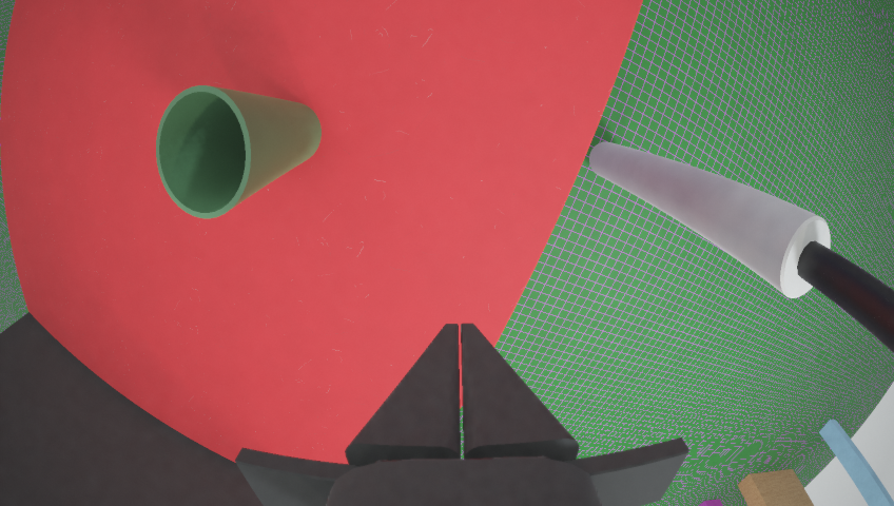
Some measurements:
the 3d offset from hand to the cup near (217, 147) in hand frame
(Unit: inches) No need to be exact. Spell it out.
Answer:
Left six inches, up three inches, forward two inches
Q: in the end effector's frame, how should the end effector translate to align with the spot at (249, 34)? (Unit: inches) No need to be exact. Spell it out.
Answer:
Left six inches, up seven inches
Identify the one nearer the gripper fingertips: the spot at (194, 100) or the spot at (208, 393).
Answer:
The spot at (194, 100)
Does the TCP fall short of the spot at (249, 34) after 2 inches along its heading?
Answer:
Yes
